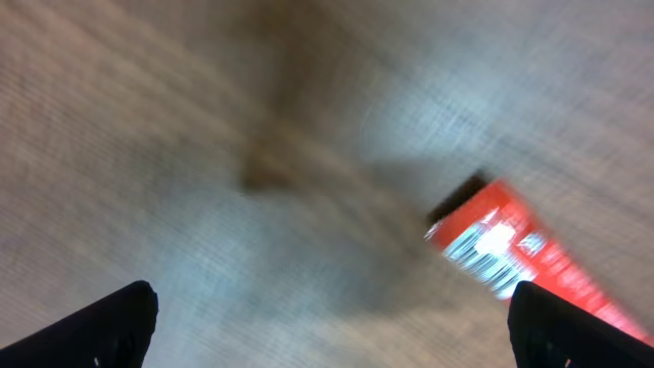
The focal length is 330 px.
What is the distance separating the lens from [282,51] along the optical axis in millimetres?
117

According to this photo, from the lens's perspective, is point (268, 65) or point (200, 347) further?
point (200, 347)

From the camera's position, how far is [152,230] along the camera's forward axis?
13.8 centimetres

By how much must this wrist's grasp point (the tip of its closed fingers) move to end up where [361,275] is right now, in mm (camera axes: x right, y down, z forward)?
(15, 5, 46)

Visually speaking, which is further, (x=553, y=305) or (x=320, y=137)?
(x=320, y=137)

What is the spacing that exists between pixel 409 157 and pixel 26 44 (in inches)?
5.76

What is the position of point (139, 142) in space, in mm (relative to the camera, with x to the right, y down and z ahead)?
(-73, -16, 128)

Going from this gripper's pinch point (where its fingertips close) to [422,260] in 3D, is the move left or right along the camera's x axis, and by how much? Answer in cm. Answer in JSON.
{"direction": "right", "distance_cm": 4.0}

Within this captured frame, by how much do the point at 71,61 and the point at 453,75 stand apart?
13.9cm

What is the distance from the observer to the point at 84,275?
0.14m

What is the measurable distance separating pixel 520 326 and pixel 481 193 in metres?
0.05

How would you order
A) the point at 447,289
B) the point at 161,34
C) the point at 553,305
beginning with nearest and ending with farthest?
the point at 553,305, the point at 161,34, the point at 447,289

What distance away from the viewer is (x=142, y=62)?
0.12 metres

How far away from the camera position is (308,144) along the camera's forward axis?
12.6 cm

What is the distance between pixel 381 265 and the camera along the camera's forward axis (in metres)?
0.14

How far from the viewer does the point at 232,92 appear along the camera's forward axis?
122 mm

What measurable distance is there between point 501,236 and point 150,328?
122 millimetres

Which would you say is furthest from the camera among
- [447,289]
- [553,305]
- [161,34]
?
[447,289]

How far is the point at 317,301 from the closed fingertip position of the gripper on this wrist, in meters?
0.05

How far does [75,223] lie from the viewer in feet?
0.45

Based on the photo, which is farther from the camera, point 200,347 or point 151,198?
point 200,347

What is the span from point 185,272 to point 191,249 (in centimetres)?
1.2

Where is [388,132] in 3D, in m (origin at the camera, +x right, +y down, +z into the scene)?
(0.023, -0.020, 0.124)

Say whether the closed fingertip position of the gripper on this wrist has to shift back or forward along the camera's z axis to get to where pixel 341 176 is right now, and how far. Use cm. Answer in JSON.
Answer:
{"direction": "forward", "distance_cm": 3.4}

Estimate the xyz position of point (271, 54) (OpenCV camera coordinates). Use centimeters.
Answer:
(-2.0, -4.6, 11.7)

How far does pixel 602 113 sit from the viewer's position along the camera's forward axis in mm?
119

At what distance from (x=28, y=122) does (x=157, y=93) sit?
0.05 meters
